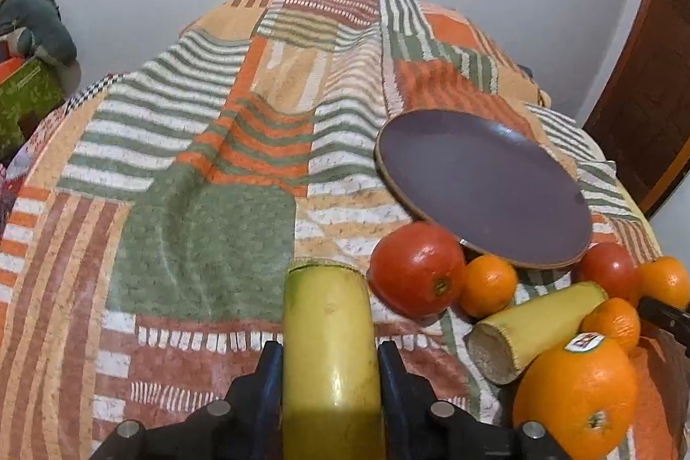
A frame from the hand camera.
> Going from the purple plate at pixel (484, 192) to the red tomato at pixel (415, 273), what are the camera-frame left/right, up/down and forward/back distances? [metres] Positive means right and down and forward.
-0.081, 0.062, -0.084
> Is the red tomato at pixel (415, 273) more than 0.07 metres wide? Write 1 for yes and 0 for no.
0
